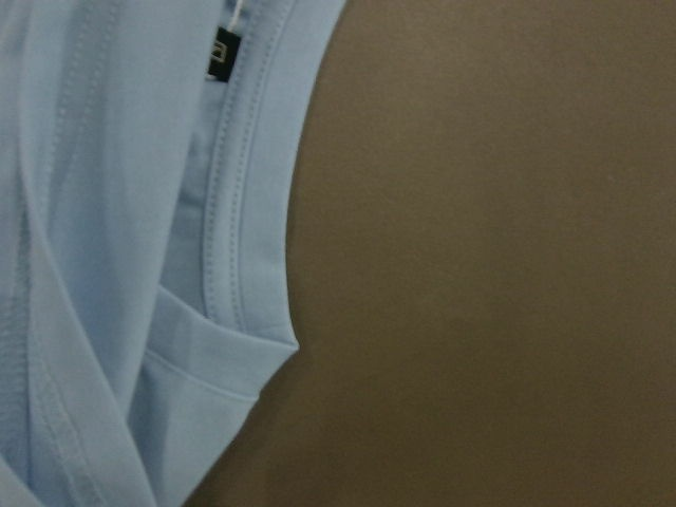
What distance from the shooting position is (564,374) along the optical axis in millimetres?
170

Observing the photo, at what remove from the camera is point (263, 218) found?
0.150 metres

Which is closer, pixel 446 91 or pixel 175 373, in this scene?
pixel 175 373

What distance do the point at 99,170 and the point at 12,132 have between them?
0.087ft

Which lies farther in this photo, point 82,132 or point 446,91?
point 446,91

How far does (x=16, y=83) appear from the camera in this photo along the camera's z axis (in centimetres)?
13.6

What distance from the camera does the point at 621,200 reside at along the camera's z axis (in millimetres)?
175

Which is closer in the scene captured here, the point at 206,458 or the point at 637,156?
the point at 206,458

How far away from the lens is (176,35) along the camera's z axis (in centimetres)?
14.0

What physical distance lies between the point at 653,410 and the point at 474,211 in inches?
3.89

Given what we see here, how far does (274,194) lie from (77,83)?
0.206 feet

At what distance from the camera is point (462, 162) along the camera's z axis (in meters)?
0.164

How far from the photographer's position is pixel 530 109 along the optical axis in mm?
169

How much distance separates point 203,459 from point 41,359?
2.08 inches

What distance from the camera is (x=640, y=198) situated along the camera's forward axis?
176mm

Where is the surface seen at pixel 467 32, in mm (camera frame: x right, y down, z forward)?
(43, -74, 165)

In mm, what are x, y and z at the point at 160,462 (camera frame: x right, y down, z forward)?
(-52, 61, 141)

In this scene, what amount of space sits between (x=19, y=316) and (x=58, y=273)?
0.63 inches

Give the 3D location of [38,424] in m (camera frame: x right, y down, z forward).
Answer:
(-0.082, 0.047, 0.133)

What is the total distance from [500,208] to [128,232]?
0.118 m

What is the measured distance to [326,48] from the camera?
0.156 meters
